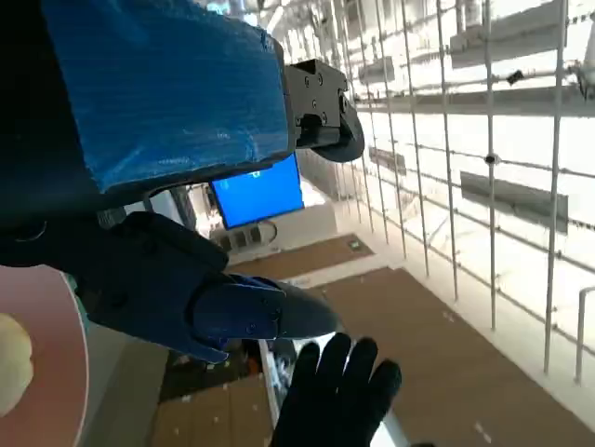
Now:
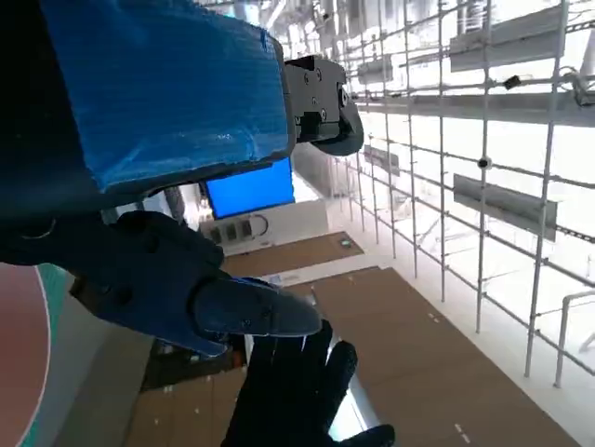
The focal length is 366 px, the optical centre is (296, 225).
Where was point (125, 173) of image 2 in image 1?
on the gripper
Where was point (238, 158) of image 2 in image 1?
on the gripper
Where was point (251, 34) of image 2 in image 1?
on the gripper
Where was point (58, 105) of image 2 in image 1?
on the gripper
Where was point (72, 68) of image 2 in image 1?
on the gripper
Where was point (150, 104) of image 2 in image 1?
on the gripper
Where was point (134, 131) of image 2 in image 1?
on the gripper
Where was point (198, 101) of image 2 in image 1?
on the gripper
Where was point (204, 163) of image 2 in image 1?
on the gripper
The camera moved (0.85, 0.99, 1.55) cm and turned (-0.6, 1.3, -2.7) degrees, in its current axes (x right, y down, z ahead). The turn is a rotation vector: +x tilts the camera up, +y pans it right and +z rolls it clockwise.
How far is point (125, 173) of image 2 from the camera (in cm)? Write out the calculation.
Same point in image 1: it moves with the camera, so can't triangulate
Estimated depth ≈ 5.2 cm
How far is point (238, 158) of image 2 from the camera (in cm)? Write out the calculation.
Same point in image 1: it moves with the camera, so can't triangulate
Estimated depth ≈ 6.6 cm
